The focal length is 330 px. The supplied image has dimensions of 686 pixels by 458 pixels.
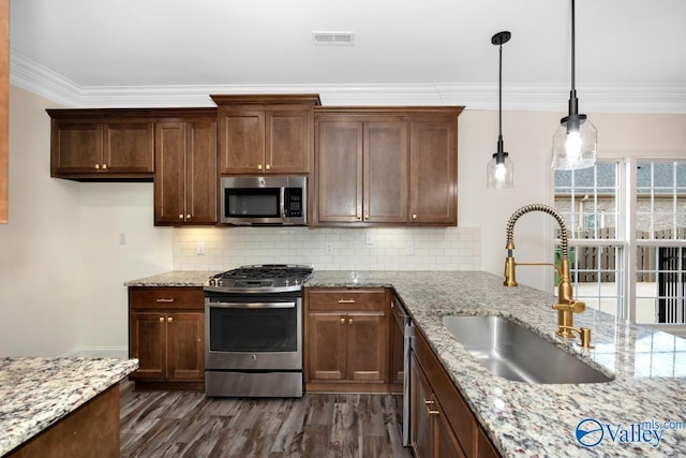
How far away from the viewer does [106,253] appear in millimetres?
3381

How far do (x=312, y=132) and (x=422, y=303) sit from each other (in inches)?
70.7

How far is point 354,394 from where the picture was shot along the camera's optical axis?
2.75 m

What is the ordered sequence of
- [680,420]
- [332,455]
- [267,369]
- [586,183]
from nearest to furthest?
1. [680,420]
2. [332,455]
3. [267,369]
4. [586,183]

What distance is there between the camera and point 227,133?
9.70 feet

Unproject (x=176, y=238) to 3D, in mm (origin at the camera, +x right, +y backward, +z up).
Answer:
(-1682, -3373, -97)

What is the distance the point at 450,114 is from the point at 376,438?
8.60 ft

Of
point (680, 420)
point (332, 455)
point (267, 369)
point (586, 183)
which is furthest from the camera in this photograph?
point (586, 183)

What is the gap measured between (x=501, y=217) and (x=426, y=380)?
2317mm

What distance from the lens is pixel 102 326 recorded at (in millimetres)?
3385

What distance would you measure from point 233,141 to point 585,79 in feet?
10.7

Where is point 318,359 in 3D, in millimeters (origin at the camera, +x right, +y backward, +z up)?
(-197, -2734, -1070)

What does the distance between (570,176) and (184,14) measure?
11.9 feet

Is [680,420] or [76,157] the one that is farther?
[76,157]

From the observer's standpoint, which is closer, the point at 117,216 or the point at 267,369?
the point at 267,369

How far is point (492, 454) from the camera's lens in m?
0.78

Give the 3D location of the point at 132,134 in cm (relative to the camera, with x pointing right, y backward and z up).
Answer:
(-190, -302, 85)

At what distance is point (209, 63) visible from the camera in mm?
2789

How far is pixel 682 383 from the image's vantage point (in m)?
0.92

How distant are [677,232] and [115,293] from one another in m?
5.67

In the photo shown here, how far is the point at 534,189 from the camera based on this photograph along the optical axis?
129 inches

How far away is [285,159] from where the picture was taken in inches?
117
